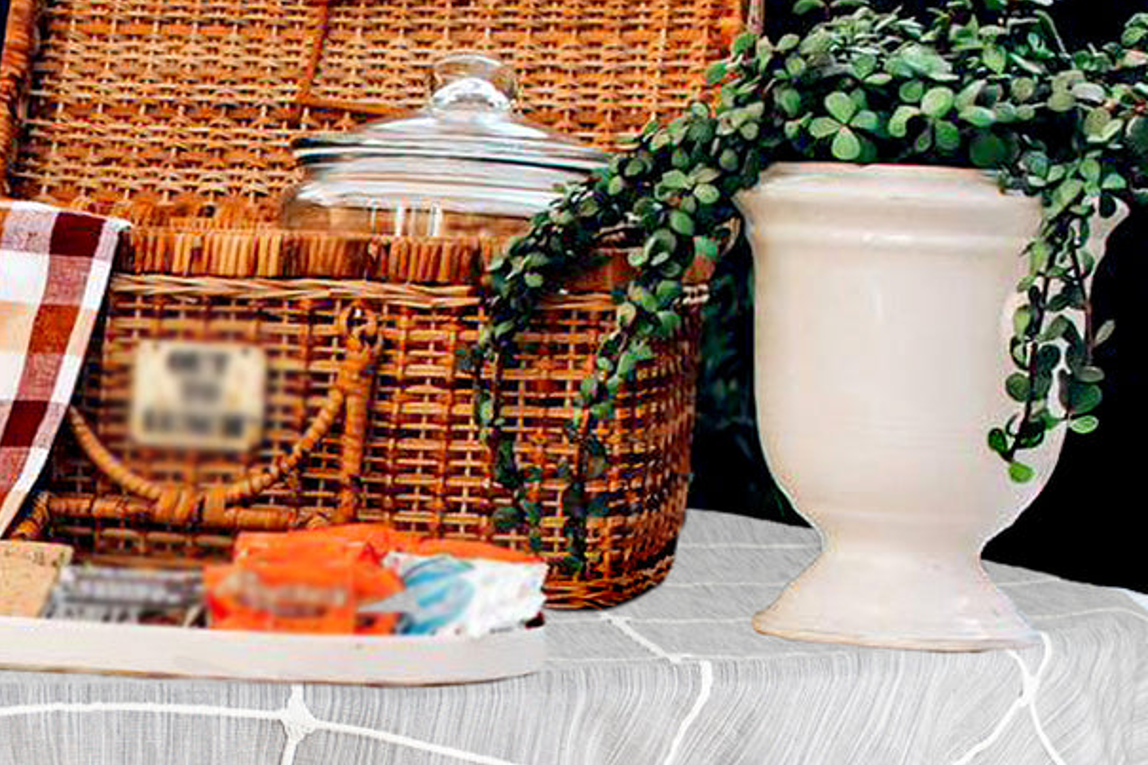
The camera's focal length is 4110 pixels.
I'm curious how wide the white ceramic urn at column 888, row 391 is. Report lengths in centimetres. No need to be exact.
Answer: 12
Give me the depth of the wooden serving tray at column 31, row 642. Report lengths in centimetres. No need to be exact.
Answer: 156
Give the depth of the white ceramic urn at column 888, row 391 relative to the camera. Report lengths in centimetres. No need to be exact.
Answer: 168
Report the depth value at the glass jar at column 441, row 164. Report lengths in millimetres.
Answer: 1754
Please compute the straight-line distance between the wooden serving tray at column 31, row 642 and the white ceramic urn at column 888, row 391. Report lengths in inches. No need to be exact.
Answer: 15
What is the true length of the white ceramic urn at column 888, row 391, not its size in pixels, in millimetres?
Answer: 198
